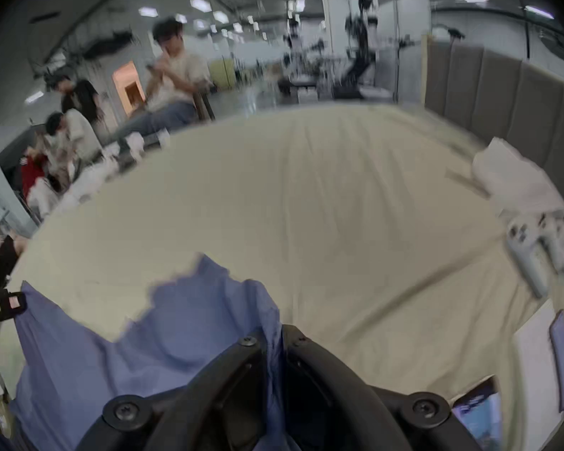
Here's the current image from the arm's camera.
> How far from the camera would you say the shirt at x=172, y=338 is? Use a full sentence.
The camera sees the shirt at x=172, y=338 at a depth of 170 millimetres.
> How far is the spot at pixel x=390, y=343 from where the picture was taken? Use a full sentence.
The camera is separated from the spot at pixel x=390, y=343 by 152 millimetres.
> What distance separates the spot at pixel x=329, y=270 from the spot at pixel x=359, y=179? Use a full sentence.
Measured point to point, the spot at pixel x=329, y=270 and the spot at pixel x=359, y=179 are 195 millimetres apart.
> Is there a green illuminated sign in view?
Nope.
